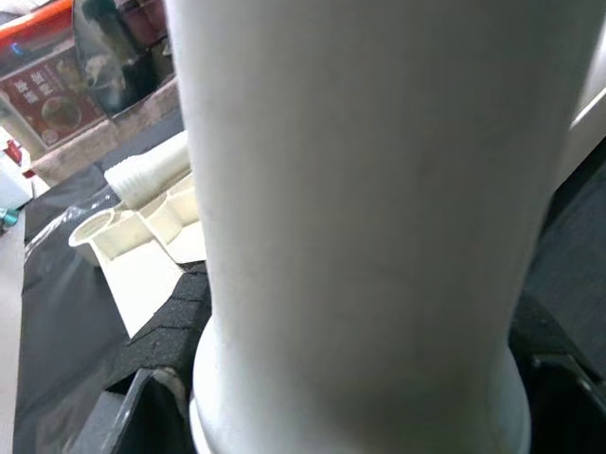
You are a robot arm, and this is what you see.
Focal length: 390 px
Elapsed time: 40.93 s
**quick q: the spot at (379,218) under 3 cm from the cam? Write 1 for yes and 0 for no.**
0

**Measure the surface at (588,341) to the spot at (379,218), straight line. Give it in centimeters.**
They're about 16.1 cm apart.

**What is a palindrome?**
A palindrome is a word or phrase that reads the same forwards and backwards.

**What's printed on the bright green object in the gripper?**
The held object is white or grey, with no visible print.

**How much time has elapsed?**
40.93 seconds

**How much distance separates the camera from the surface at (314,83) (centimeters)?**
5.1 cm.

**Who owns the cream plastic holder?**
Can't tell from the photo.

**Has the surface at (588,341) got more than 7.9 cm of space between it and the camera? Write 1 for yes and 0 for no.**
1

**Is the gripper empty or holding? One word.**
Holding

